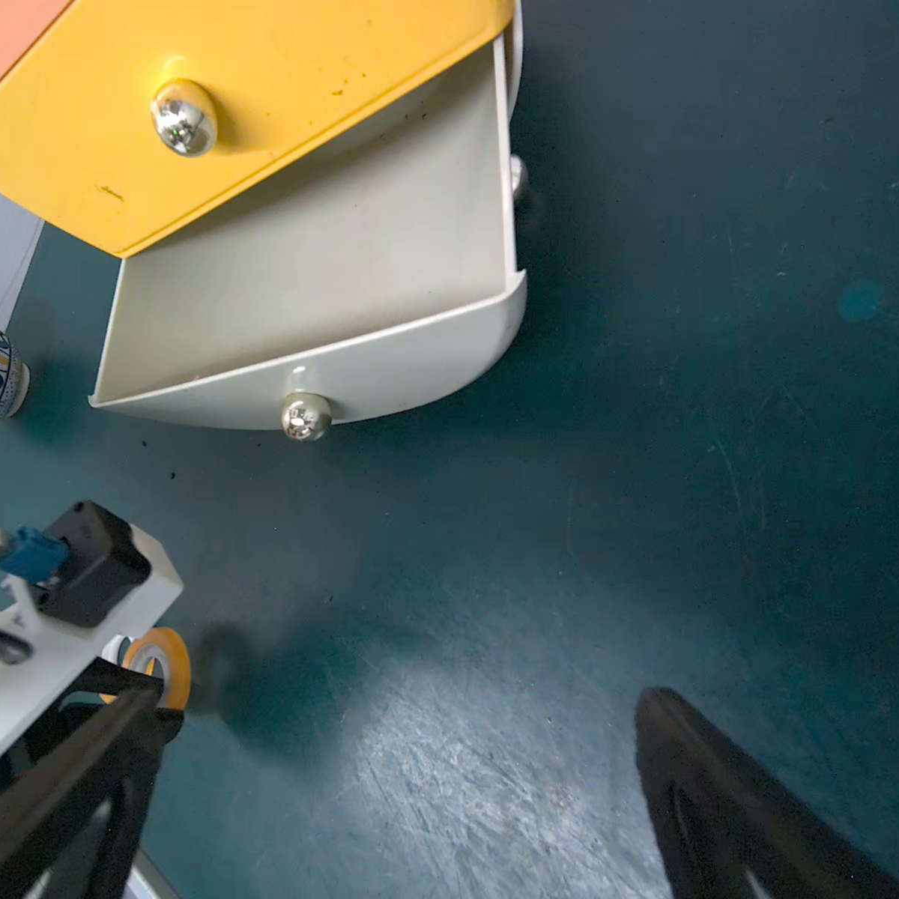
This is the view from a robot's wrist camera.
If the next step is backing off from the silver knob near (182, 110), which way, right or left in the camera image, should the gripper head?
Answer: Right.
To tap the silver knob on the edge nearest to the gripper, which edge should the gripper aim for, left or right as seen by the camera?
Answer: Right.
